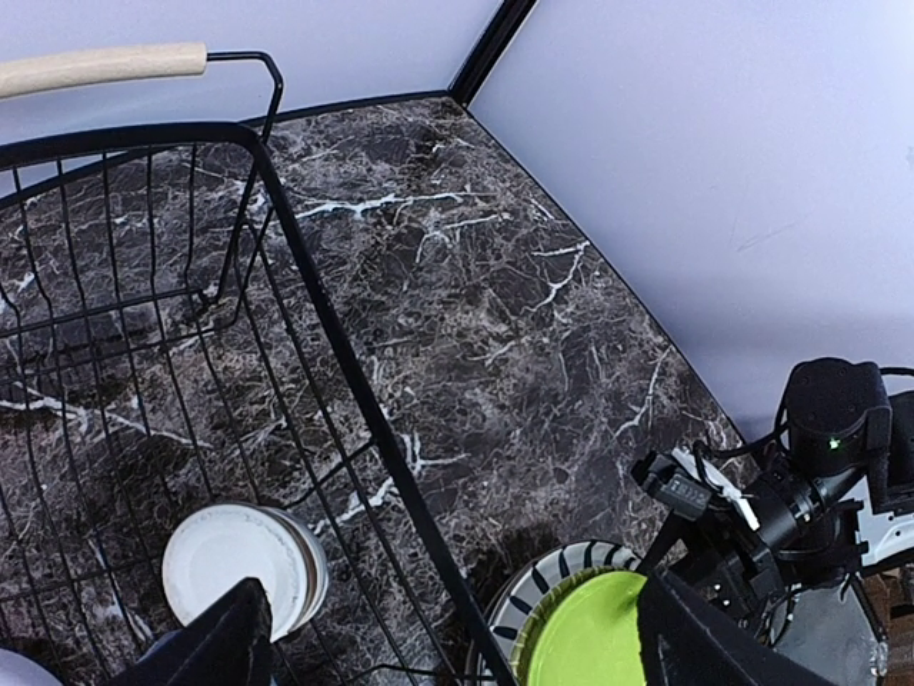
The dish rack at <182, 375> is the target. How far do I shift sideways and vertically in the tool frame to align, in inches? Left by 7.5 in, then down by 2.3 in.
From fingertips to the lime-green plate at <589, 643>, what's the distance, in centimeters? About 28.4 cm.
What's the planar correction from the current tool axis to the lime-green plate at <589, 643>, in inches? Right by 4.0 in, then down by 9.2 in.
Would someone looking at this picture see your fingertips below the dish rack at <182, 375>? Yes.
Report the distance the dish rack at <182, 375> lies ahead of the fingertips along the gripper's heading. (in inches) About 8.4 in.
